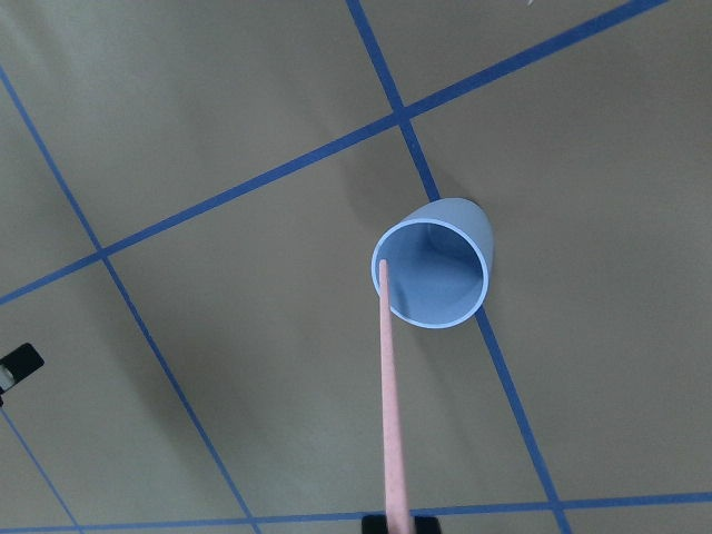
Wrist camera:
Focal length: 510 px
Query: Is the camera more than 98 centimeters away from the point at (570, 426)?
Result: no
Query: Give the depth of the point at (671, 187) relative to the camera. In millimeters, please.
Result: The point at (671, 187) sits about 363 millimeters away.
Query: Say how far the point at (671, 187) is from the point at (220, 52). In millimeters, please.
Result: roughly 378 millimeters
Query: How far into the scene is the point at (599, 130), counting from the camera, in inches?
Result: Close to 14.5 inches.
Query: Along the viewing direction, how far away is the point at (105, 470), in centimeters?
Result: Depth: 78.7 centimeters.
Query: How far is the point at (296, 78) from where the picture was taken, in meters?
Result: Close to 0.437 meters.
